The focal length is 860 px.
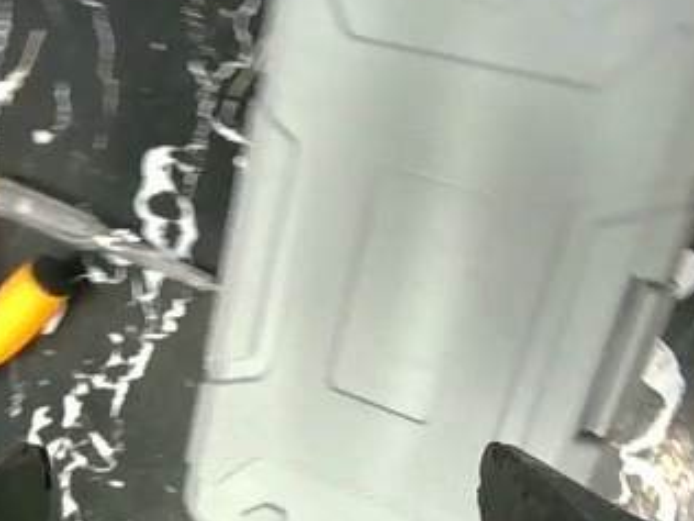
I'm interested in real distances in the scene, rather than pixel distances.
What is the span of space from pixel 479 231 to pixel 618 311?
0.125ft

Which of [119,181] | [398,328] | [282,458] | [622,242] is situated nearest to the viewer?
[622,242]

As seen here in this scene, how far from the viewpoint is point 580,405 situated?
0.708ft

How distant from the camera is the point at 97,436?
1.125ft

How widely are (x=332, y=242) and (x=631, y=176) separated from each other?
0.077 meters

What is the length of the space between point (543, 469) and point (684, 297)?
0.139 metres

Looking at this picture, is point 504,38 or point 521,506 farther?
point 504,38

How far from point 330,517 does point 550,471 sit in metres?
0.132

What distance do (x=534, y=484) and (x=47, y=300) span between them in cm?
24.6

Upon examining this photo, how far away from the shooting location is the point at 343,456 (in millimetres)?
243

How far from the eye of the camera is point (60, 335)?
34.4 cm

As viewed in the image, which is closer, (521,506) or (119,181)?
(521,506)

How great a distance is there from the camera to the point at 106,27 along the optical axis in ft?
1.039

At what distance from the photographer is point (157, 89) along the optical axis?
0.311m

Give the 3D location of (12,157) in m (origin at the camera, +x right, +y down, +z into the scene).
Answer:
(-0.135, -0.042, 0.343)

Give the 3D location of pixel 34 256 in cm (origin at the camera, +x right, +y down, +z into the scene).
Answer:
(-12.8, -0.2, 34.4)

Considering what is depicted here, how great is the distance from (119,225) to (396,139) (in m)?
0.141

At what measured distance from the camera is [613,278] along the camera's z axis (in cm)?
20.9

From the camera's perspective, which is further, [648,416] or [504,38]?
[648,416]

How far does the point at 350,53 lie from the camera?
0.229 meters

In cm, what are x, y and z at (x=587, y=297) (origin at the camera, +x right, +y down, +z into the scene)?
(5.7, 0.9, 21.1)

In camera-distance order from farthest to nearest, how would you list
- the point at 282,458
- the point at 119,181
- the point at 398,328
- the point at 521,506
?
the point at 119,181
the point at 282,458
the point at 398,328
the point at 521,506

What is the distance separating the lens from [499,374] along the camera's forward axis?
22.1 centimetres
